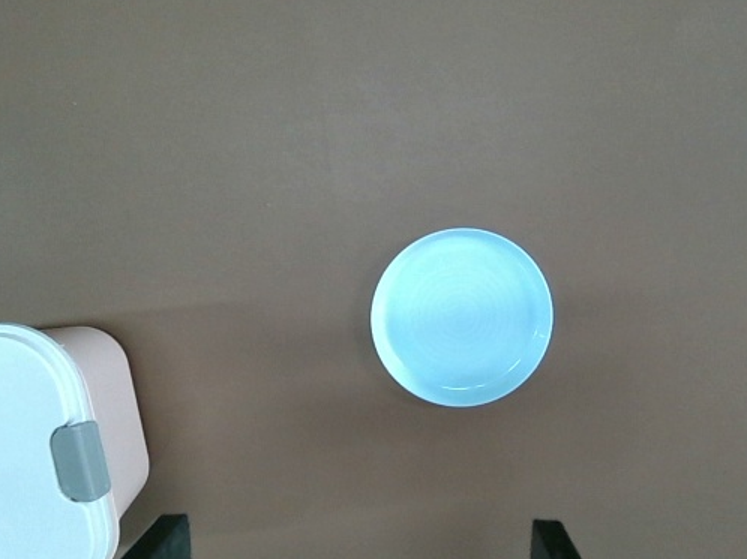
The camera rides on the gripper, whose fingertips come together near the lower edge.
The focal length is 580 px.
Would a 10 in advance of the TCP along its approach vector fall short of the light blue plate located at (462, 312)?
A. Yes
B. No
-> A.
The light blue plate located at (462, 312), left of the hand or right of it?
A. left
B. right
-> B.
